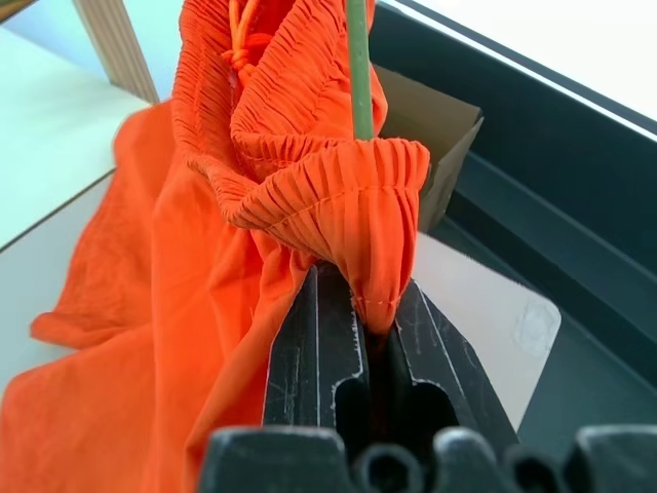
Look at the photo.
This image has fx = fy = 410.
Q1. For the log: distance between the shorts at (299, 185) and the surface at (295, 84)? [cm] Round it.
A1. 6

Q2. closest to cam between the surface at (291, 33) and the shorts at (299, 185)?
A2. shorts at (299, 185)

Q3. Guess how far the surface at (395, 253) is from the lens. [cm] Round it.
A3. 6

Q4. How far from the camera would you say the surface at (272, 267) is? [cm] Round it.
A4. 11

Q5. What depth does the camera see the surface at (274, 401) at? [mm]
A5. 58

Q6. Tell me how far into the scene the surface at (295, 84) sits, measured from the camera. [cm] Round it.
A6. 11

